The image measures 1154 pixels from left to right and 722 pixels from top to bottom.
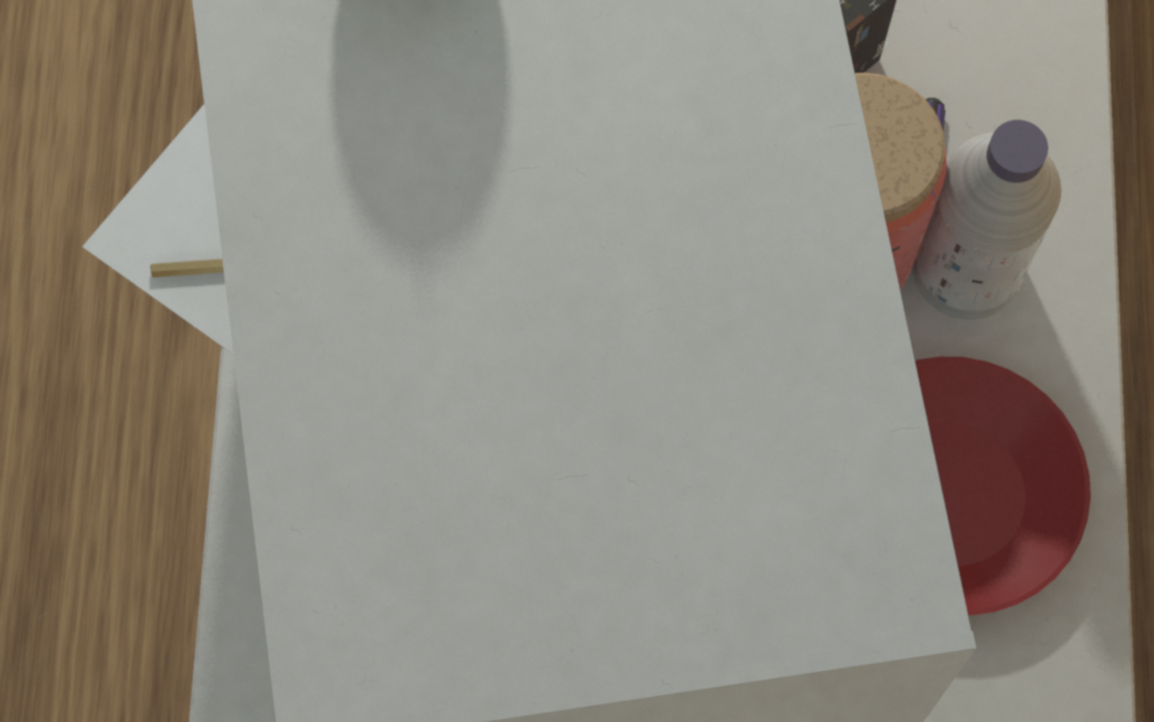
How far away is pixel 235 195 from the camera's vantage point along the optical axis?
102.3 cm

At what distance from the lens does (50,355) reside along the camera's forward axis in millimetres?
2109

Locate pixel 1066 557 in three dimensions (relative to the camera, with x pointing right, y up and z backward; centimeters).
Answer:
(26.8, -10.7, -139.4)

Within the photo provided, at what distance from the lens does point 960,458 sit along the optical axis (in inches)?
56.37

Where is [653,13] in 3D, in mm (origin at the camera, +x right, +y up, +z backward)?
(32, 144, -1053)

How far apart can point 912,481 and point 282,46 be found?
312mm

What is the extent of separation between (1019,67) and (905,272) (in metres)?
0.172

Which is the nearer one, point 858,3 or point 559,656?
point 559,656

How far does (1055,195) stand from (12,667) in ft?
3.363

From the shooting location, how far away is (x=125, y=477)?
6.807 ft

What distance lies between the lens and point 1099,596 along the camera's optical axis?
1411mm

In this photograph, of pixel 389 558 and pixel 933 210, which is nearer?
pixel 389 558

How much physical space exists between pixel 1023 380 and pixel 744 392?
1.534 ft

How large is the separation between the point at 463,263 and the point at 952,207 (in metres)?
0.421

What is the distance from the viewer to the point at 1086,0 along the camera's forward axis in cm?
153.3

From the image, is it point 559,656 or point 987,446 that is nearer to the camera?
point 559,656

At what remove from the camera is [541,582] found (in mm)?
972

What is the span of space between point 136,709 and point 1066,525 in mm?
886

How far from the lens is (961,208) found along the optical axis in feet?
4.430

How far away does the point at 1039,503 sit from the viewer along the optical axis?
1420 millimetres

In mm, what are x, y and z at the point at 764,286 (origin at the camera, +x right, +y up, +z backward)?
(74, 30, -1013)
